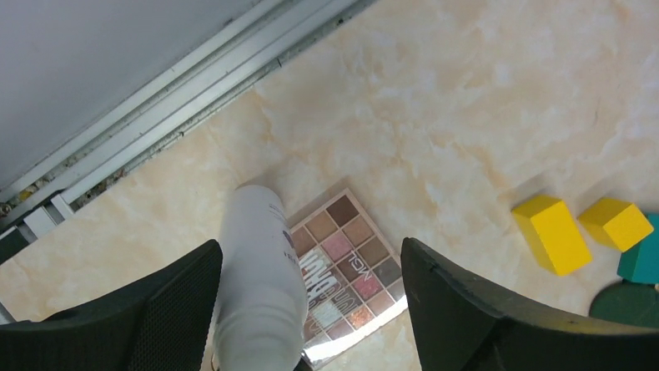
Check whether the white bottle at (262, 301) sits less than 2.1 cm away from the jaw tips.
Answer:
no
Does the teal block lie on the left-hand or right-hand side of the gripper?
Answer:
right
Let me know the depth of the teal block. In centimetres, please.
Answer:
25.8 cm
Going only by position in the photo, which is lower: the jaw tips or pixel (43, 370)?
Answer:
pixel (43, 370)
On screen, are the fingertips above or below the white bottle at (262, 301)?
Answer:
above
